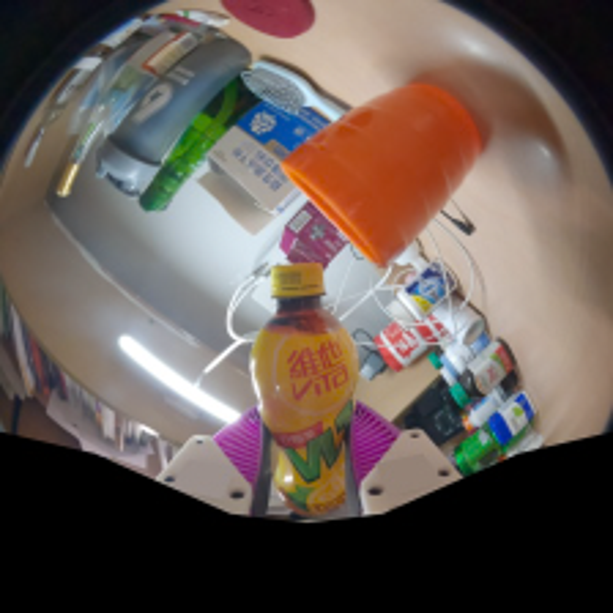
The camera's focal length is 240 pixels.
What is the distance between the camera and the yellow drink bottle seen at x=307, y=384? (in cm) 9.6 cm
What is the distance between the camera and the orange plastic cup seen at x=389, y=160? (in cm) 7.2 cm
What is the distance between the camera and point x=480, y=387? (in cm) 24.8 cm
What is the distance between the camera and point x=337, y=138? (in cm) 7.4 cm
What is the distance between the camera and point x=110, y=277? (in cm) 38.8 cm
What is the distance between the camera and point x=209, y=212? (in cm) 48.2 cm
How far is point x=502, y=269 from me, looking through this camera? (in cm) 16.1 cm
